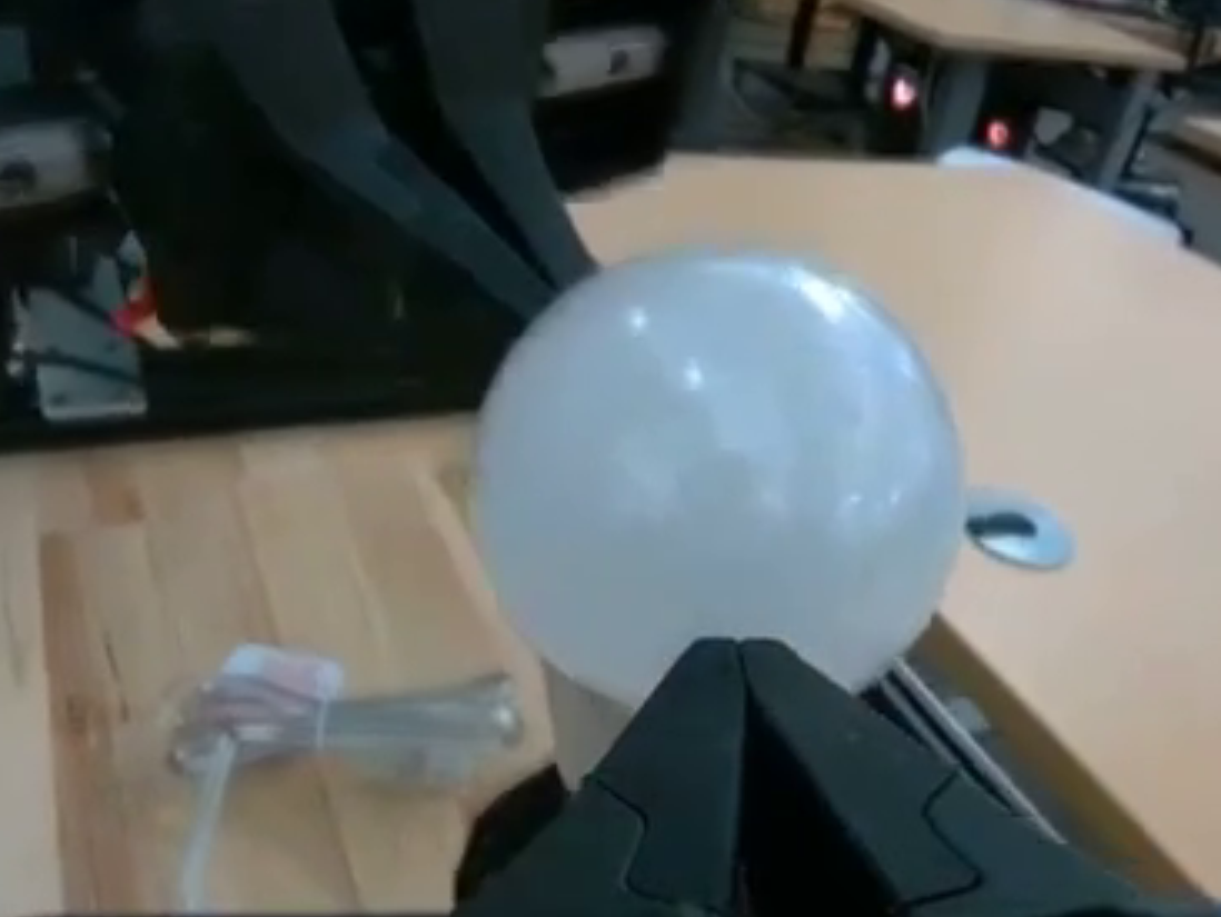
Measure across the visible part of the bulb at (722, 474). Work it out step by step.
Real size ≈ 6.2 cm
Edge pixels: (476, 493), (955, 457)
Size in the image = √((955 − 476)² + (493 − 457)²) = 480 px
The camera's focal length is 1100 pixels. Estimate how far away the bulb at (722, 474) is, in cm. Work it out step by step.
Depth = focal length × real size ÷ size in the image = 1100 × 6.2 ÷ 480 = 14.2 cm
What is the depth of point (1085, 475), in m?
0.711
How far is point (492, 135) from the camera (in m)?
0.166
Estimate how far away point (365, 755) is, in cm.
41.8
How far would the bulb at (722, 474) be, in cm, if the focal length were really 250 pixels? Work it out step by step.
Depth = focal length × real size ÷ size in the image = 250 × 6.2 ÷ 480 = 3.2 cm
